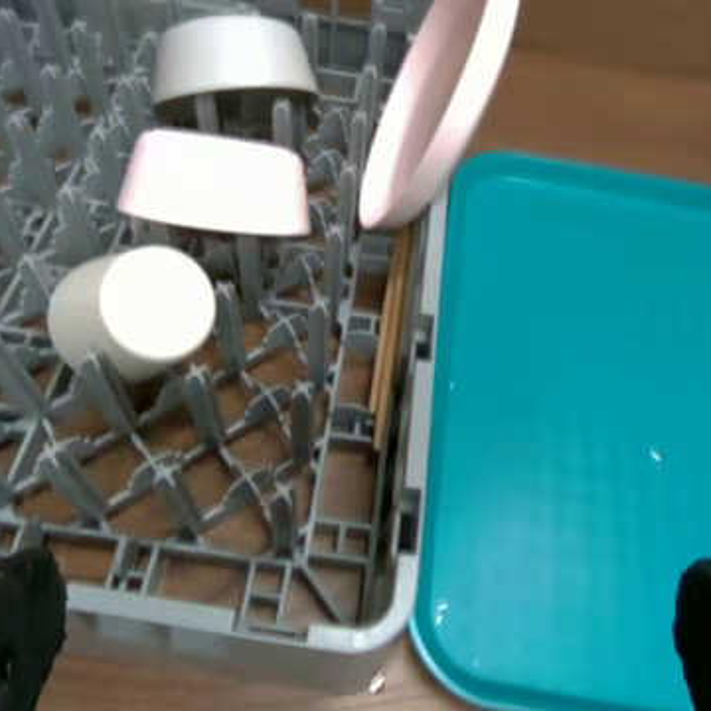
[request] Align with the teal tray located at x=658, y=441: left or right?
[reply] right
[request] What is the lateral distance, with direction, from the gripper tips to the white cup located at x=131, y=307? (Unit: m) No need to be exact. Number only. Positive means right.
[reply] -0.11
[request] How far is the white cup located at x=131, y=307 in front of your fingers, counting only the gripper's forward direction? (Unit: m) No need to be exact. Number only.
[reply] 0.21
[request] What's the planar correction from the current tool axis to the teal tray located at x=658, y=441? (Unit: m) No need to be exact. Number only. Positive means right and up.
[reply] 0.19, -0.16
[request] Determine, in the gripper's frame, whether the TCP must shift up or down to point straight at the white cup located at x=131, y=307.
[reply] down
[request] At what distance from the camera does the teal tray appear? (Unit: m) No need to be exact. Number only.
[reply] 0.42
